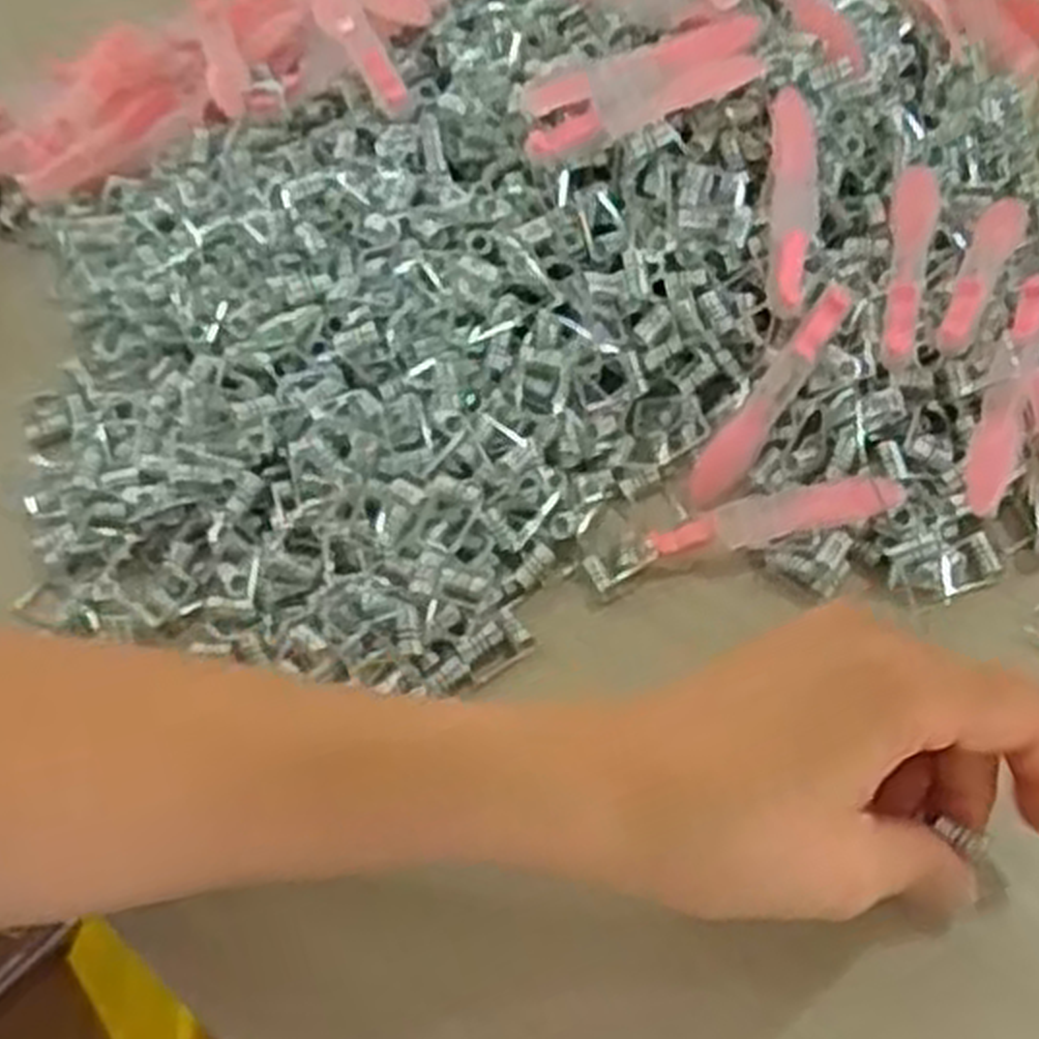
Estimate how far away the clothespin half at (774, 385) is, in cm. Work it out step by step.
Endpoints: (837, 285), (692, 511)
Physical size: about 8.4 cm
Apparent size = sqrt((837 - 692)^2 + (511 - 285)^2) = 269 px
Focal length: about 1250 px
Distance from the camera = focal length * physical size / apparent size = 1250 * 8.4 / 269 = 39.0 cm
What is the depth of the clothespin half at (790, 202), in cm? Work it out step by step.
Endpoints: (796, 88), (791, 318)
Physical size: about 7.2 cm
Apparent size = sqrt((796 - 791)^2 + (318 - 88)^2) = 230 px
Distance from the camera = focal length * physical size / apparent size = 1250 * 7.2 / 230 = 39.1 cm
